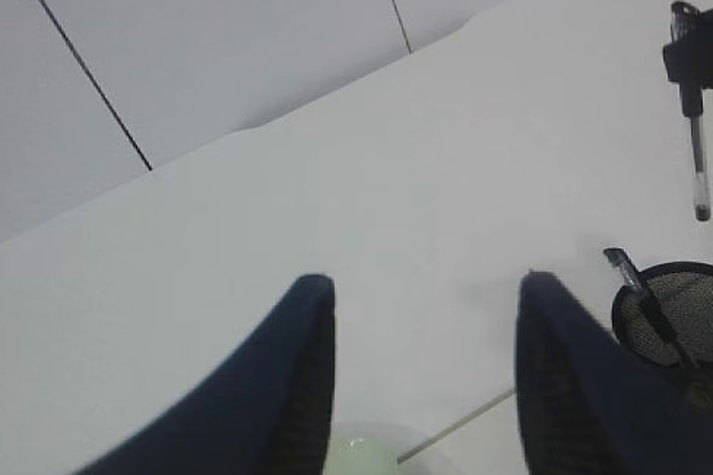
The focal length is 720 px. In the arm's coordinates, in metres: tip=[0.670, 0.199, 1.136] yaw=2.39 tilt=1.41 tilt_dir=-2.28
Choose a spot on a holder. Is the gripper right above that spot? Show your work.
Holder: at (690, 339)
Spot straight below the gripper: below the picture
Gap right in the picture ≈ 0.094 m
Gap up in the picture ≈ 0.235 m
Picture right, in the arm's axes = (cos(yaw), sin(yaw)) = (cos(2.39), sin(2.39)) = (-0.731, 0.683)
Picture up, in the arm's axes = (-sin(yaw), cos(yaw)) = (-0.683, -0.731)
Move = gap right × picture right + gap up × picture up = 0.094 × (-0.731, 0.683) + 0.235 × (-0.683, -0.731) = (-0.229, -0.108) m
Goal = tip + move = (0.670, 0.199) + (-0.229, -0.108) = (0.441, 0.091) m
Distance to move = √((-0.229)² + (-0.108)²) = 0.253 m
Lined up (within 0.02 m)? 0.253 ≥ 0.02, so no
